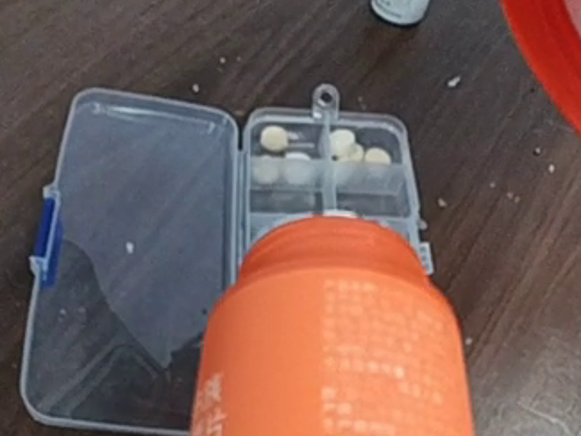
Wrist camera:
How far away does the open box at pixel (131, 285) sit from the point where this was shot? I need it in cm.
Approx. 21.0 centimeters
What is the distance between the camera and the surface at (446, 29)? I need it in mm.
Approx. 311 millimeters
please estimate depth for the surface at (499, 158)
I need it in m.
Approx. 0.264 meters
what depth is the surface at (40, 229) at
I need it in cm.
Approx. 18.6 centimeters
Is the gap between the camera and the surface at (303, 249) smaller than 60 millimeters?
No
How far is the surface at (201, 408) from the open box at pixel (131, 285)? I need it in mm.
Approx. 120 millimeters
